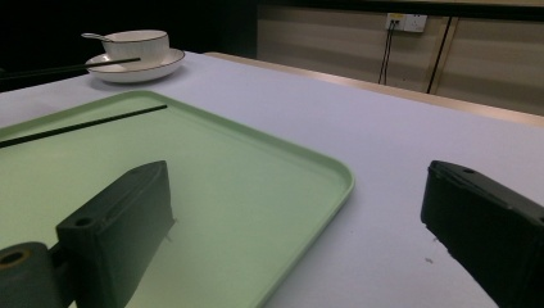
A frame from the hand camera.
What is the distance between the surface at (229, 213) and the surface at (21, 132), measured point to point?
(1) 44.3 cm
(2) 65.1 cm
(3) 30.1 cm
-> 3
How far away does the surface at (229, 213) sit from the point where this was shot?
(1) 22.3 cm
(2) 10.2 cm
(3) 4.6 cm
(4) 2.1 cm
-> 1
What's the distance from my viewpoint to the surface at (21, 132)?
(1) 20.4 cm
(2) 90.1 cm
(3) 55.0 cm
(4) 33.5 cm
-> 4
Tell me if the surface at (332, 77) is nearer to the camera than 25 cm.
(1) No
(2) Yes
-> 1
